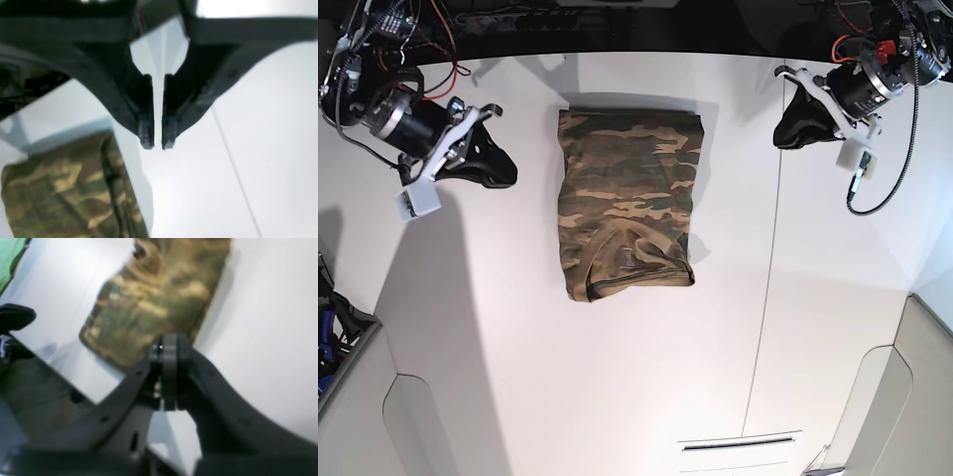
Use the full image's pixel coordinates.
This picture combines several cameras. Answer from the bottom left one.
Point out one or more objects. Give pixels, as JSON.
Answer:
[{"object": "shirt", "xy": [156, 304]}]

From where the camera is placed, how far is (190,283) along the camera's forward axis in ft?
0.723

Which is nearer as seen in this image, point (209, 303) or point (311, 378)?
point (311, 378)

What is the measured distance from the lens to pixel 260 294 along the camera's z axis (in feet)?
0.670

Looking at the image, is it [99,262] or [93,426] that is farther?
[99,262]

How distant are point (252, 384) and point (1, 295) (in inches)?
30.51

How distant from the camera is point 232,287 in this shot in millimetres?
225

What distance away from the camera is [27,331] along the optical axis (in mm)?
481

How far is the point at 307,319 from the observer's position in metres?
0.175

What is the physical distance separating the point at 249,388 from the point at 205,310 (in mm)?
112

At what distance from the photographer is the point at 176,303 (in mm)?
226

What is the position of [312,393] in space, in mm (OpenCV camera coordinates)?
(147, 35, 162)

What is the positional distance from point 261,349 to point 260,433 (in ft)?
0.545

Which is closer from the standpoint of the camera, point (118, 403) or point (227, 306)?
point (118, 403)

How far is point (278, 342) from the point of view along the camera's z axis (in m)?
0.185

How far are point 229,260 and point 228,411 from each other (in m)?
0.238

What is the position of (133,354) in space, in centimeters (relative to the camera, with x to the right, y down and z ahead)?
(-3.5, -0.4, 25.6)

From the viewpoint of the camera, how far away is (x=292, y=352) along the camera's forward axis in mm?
177
